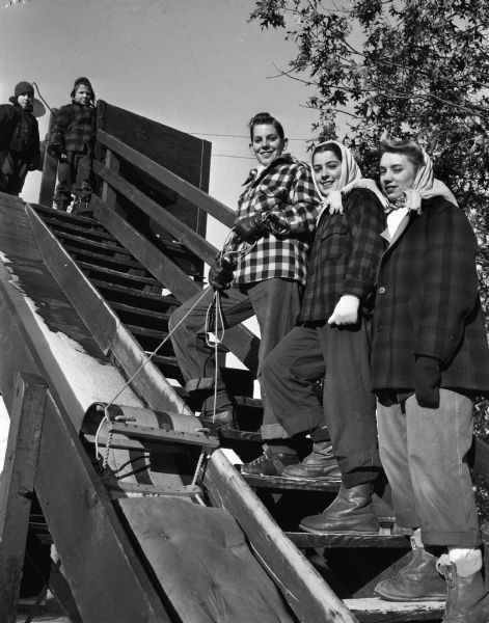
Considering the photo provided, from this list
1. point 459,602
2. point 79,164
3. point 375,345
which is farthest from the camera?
point 79,164

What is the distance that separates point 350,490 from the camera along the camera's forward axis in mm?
3215

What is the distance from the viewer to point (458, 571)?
264 centimetres

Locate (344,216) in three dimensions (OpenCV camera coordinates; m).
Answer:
(0.48, -0.46, 3.64)

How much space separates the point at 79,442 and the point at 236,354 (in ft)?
6.92

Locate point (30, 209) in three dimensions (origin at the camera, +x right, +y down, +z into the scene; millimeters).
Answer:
(-1879, -898, 6637)

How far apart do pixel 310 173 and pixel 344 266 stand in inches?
32.1

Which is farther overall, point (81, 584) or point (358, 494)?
point (358, 494)

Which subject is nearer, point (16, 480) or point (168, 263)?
point (16, 480)

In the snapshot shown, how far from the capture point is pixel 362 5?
26.9ft

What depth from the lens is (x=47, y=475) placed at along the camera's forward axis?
116 inches

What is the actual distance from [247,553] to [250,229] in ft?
5.87

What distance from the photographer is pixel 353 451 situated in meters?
3.22

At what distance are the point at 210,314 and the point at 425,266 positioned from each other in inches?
64.2

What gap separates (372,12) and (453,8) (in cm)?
87

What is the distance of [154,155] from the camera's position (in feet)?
31.2

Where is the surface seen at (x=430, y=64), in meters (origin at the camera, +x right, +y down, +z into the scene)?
(1.96, -2.60, 7.97)

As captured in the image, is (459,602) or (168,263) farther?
(168,263)

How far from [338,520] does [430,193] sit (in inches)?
55.5

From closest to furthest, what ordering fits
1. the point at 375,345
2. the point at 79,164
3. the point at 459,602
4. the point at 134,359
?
the point at 459,602 → the point at 375,345 → the point at 134,359 → the point at 79,164

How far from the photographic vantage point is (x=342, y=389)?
10.9 ft

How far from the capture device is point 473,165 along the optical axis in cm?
756

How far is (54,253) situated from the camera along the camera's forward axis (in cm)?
563
